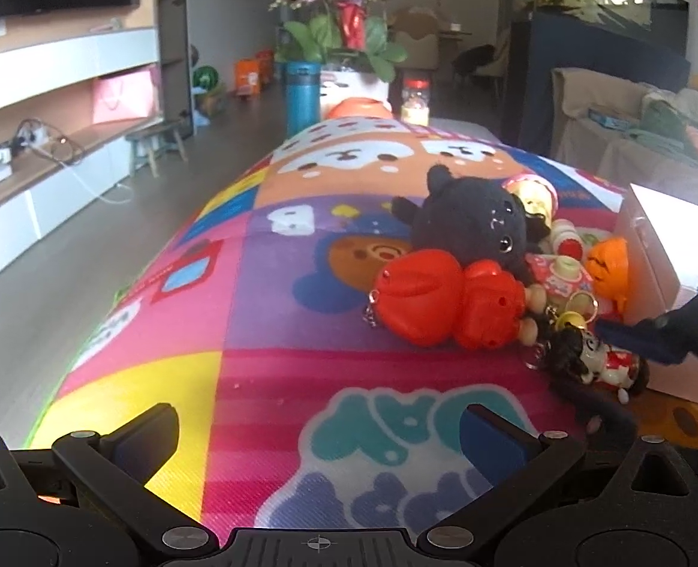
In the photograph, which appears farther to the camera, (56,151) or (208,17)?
(208,17)

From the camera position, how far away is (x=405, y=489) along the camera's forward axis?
0.167 metres

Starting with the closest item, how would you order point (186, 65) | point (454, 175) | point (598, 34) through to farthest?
point (454, 175), point (598, 34), point (186, 65)

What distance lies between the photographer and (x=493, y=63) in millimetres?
3349

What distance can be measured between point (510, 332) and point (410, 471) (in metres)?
0.092

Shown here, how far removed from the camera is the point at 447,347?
0.806ft

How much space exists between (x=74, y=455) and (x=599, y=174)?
1740 millimetres

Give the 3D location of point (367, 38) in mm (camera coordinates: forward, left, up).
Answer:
(1120, -63, 681)

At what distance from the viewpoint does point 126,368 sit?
22.5 centimetres

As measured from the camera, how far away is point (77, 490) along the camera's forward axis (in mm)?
67

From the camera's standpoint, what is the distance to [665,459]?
0.072m

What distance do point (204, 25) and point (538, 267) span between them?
339.7 centimetres

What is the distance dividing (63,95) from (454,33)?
328.2cm

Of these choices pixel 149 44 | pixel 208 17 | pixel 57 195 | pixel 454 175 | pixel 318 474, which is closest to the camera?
pixel 318 474

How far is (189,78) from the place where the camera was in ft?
8.150

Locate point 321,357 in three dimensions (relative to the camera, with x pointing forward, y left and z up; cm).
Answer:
(22.9, 1.4, -3.8)

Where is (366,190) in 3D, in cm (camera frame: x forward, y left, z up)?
(40.6, -1.7, 8.5)

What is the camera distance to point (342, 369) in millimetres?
224

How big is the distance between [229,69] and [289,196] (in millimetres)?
3672

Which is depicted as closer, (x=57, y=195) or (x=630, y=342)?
(x=630, y=342)

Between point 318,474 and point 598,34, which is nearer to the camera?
point 318,474

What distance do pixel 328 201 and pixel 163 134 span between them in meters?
2.116

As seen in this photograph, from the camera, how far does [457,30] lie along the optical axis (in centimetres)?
353.4
